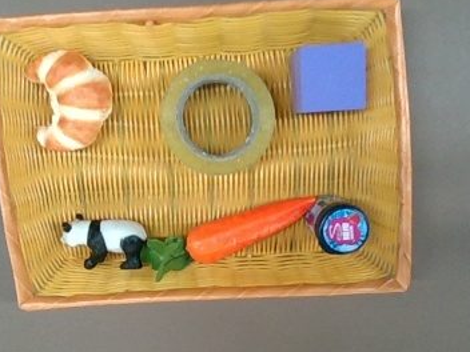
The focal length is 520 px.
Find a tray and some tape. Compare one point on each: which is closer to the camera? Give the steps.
Tray: pixel (353, 155), depth ≈ 54.4 cm
Tape: pixel (212, 71), depth ≈ 49.0 cm
Compare the depths: 49.0 < 54.4
Closer: tape
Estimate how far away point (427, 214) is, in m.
0.562
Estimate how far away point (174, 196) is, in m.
0.560
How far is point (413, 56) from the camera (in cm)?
53.7
